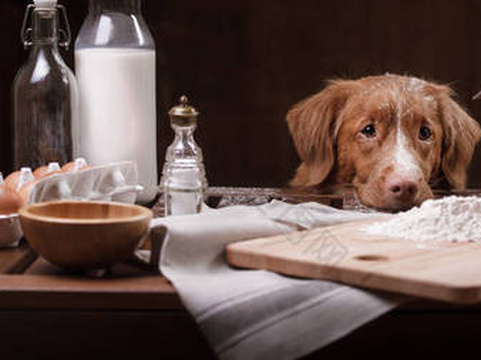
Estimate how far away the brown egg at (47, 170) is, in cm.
158.5
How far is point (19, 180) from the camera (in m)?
1.534
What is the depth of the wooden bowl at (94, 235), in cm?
130.1
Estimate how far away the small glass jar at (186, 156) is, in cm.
155.3
